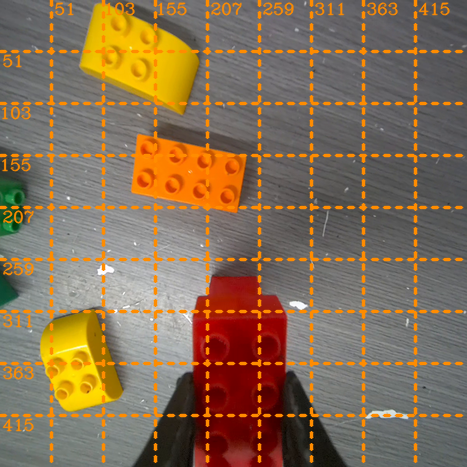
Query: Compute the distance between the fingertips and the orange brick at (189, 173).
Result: approximately 0.103 m
